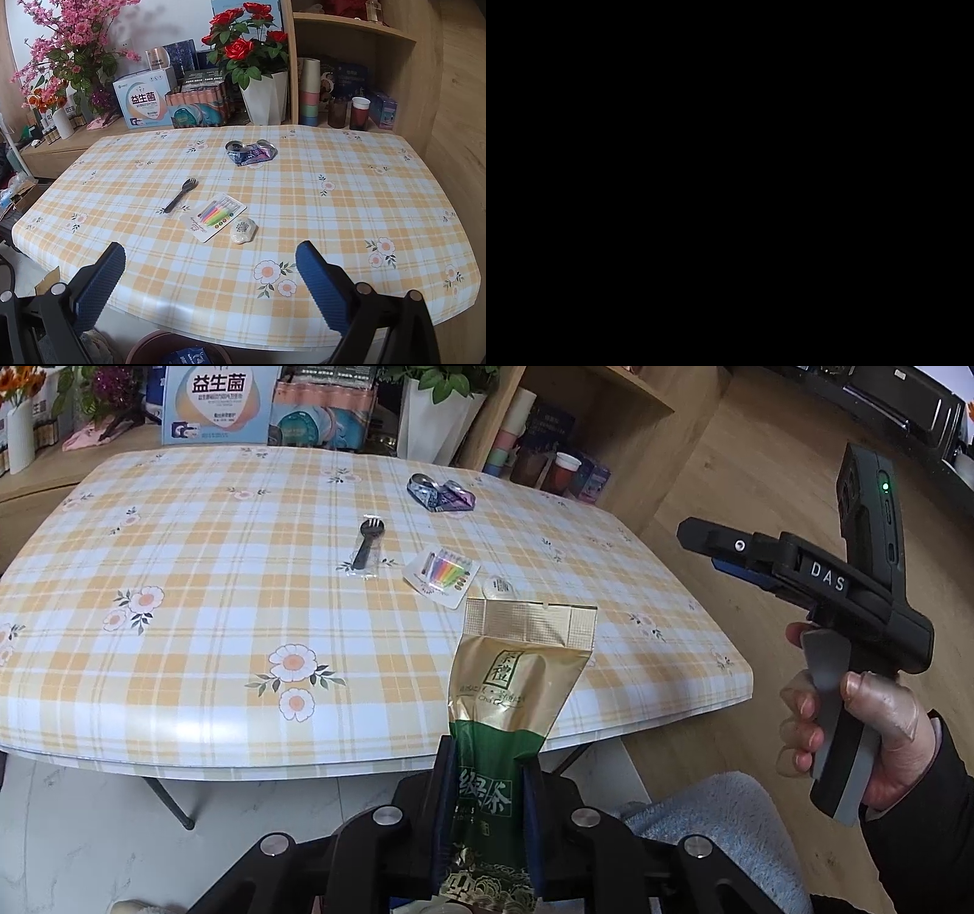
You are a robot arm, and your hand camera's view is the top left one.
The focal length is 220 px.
Comparing the brown trash bin located at (138, 363) and the blue wrapper located at (185, 363), the smaller distance from the camera belongs to the brown trash bin.
The camera is separated from the table located at (333, 206) by 35.8 cm.
Along the camera's viewing axis, the black plastic fork located at (181, 195) is 45.0 cm out.
For the small round white wrapper located at (243, 232), the width is 4.2 cm.
